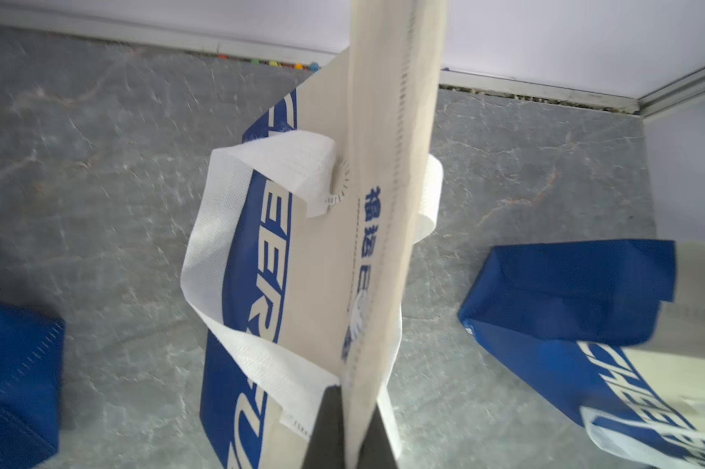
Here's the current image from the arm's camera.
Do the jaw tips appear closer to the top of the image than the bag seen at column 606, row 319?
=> no
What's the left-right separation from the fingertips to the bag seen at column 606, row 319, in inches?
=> right: 8.9in
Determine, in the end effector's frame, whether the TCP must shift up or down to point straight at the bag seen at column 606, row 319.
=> down
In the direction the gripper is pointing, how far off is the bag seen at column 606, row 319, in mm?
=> around 123mm
